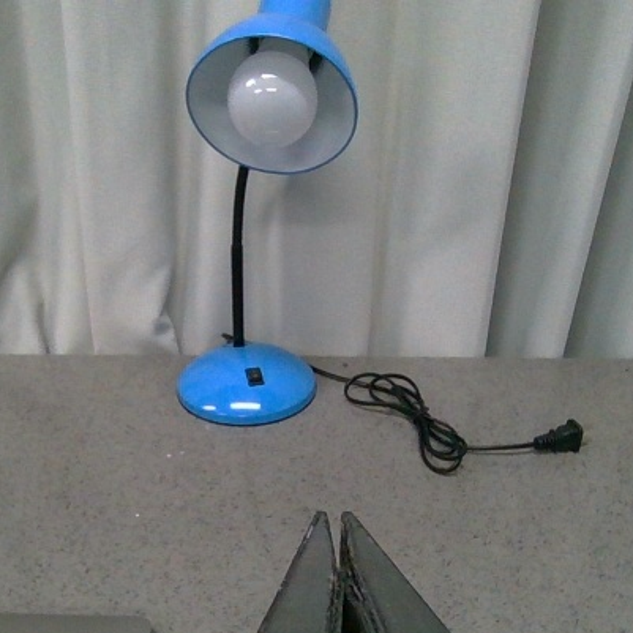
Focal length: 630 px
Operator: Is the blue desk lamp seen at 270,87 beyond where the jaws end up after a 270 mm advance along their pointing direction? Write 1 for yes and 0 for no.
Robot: 1
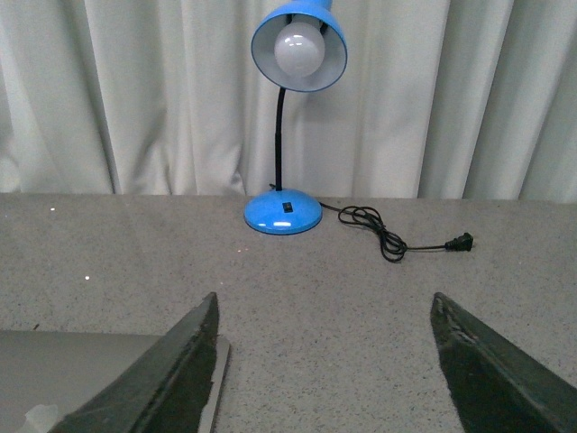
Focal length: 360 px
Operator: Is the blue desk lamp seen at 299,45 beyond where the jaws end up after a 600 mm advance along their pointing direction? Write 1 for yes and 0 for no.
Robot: 0
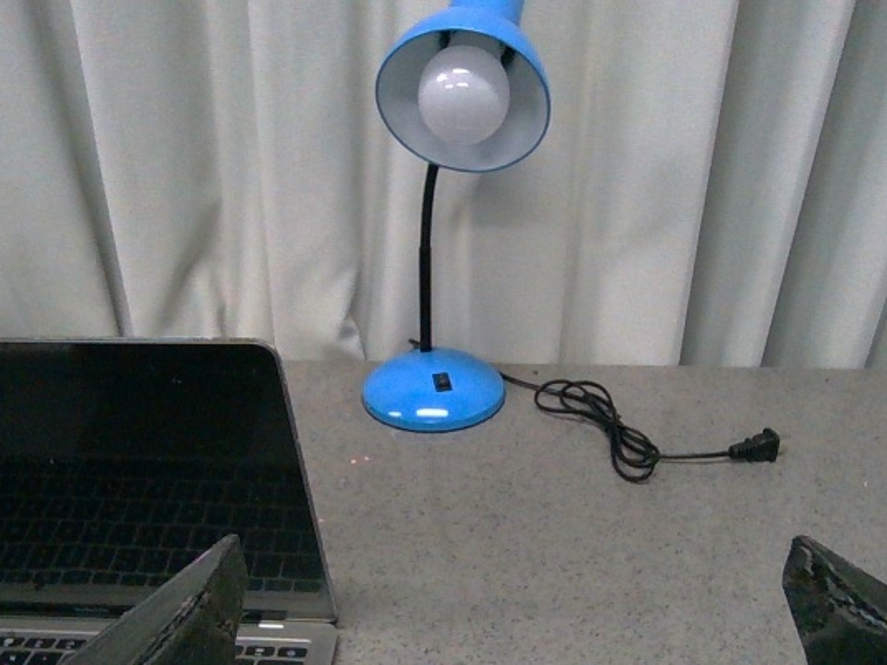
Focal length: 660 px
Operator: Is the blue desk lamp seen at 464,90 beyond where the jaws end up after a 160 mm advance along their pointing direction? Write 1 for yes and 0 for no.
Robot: 1
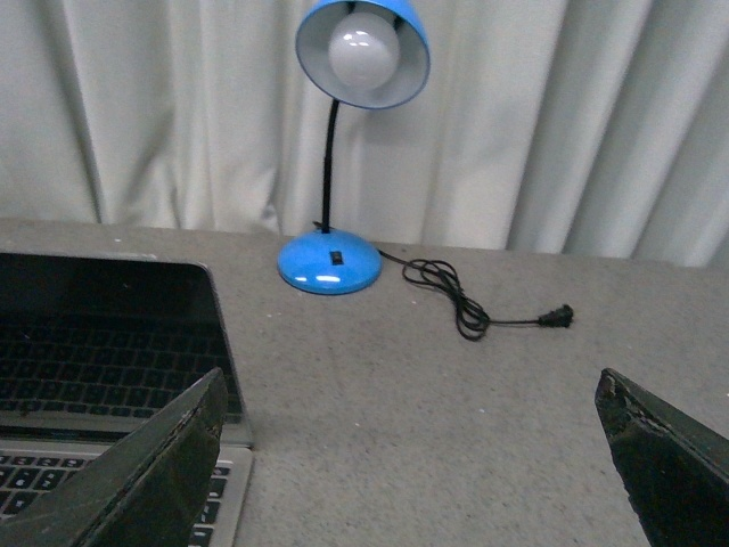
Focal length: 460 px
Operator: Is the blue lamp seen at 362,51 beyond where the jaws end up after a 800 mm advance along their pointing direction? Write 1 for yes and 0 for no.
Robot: 0
